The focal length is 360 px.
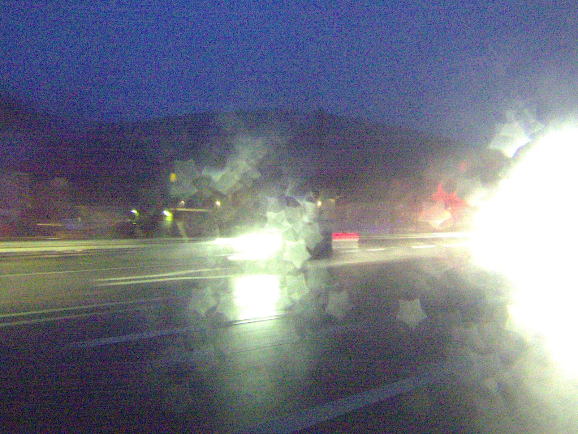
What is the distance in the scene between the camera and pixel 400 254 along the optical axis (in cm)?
1467

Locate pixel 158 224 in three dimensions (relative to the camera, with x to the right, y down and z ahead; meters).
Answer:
(-14.81, 0.79, 39.46)

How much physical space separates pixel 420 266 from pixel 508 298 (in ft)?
13.7

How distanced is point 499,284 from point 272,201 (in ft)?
185

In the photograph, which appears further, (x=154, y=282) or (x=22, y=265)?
(x=22, y=265)

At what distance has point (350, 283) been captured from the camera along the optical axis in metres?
8.23

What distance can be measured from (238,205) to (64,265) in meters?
43.3

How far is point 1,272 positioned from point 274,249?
25.3ft

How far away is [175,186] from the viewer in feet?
176

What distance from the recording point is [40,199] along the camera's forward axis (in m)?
40.5

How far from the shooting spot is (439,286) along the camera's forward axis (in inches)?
315

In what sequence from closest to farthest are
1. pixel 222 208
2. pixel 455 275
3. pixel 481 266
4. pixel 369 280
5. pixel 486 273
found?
pixel 369 280
pixel 455 275
pixel 486 273
pixel 481 266
pixel 222 208

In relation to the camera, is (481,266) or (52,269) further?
(481,266)

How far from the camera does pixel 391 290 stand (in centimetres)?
762

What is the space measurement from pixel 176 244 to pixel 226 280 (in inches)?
209

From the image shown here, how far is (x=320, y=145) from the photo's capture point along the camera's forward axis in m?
28.9

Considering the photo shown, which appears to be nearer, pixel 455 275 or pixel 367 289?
pixel 367 289

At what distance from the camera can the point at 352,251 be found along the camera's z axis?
12.9m

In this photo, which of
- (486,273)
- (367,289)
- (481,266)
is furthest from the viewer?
(481,266)

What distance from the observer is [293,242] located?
11207mm

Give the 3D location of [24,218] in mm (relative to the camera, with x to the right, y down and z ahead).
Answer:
(-29250, 189, 37706)

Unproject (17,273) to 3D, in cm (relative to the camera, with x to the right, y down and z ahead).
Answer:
(-681, 137, 855)

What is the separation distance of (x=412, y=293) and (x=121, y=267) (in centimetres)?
914
